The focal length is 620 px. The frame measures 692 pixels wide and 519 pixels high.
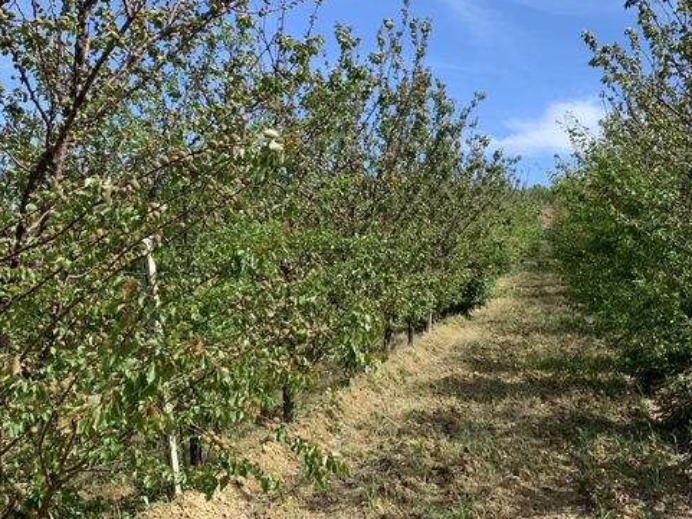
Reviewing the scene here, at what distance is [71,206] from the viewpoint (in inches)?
109

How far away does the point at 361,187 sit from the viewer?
887 cm

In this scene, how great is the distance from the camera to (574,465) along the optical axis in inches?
253

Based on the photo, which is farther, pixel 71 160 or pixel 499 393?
pixel 499 393

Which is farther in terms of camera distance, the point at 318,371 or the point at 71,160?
the point at 71,160

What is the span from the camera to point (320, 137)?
6505mm

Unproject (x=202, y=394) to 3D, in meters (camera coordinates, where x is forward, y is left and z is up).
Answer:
(3.37, 0.73, -0.70)

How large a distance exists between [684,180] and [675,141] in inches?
15.3

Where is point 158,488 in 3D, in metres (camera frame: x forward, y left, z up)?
(6.66, 1.84, -2.30)

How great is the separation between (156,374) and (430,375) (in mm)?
9492

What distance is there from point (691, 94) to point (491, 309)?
1441 centimetres

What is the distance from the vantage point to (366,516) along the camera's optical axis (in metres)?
5.86

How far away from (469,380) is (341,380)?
2192mm

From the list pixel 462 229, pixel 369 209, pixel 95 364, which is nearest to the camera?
pixel 95 364

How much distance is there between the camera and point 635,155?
30.0ft

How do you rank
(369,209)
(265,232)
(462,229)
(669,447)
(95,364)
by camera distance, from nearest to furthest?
(95,364) → (265,232) → (669,447) → (369,209) → (462,229)

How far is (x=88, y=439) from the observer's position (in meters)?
2.90

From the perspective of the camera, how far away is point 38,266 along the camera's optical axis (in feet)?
9.80

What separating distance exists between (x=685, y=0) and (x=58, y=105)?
15.5 feet

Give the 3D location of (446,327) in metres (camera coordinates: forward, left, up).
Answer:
(16.18, -2.69, -1.78)

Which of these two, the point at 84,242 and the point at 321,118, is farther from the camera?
the point at 321,118

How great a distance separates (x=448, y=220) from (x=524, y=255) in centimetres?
1400

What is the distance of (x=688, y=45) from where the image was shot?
183 inches
